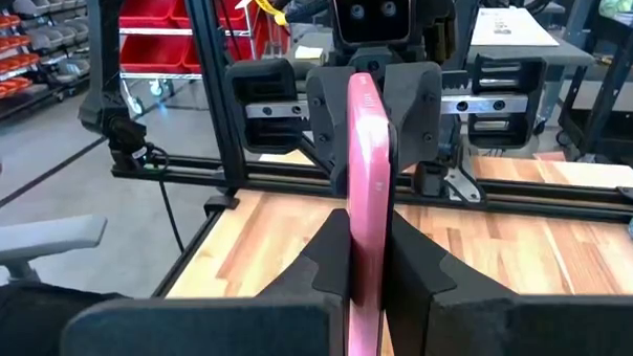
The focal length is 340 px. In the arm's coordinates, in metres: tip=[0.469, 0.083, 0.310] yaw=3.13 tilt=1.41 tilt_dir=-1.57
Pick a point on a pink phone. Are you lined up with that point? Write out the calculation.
Pink phone: at (367, 115)
Going straight down, the gripper lands at: (364, 225)
Gap right in the image ≈ -0.002 m
Gap up in the image ≈ -0.015 m (as if seen from straight overhead; perspective puts the point's pixel above the landing spot)
Image right, in the arm's axes = (cos(yaw), sin(yaw)) = (cos(3.13), sin(3.13)) = (-1.000, 0.012)
Image up, in the arm's axes = (-sin(yaw), cos(yaw)) = (-0.012, -1.000)
Move = gap right · image right + gap up · image up = -0.002 · (-1.000, 0.012) + (-0.015) · (-0.012, -1.000) = (0.002, 0.015) m
Goal = tip + move = (0.469, 0.083) + (0.002, 0.015) = (0.471, 0.098) m
Distance to move = √(0.002² + 0.015²) = 0.015 m
Lined up (within 0.02 m)? 0.015 < 0.02, so yes
